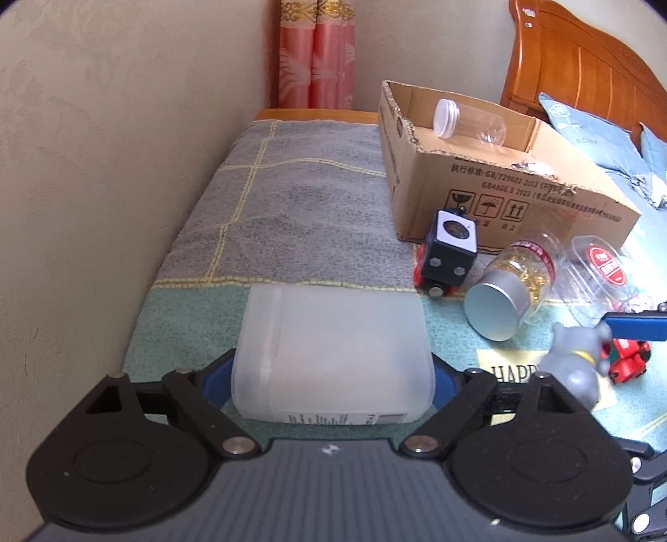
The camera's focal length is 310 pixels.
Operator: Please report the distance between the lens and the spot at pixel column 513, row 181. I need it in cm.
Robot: 18.0
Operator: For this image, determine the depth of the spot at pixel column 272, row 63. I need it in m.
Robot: 0.562
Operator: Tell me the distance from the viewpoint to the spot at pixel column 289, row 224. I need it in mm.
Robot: 237
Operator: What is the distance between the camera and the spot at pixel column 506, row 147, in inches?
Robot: 15.0
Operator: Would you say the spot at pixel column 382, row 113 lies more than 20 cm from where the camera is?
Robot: yes
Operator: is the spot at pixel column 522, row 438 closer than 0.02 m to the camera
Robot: no
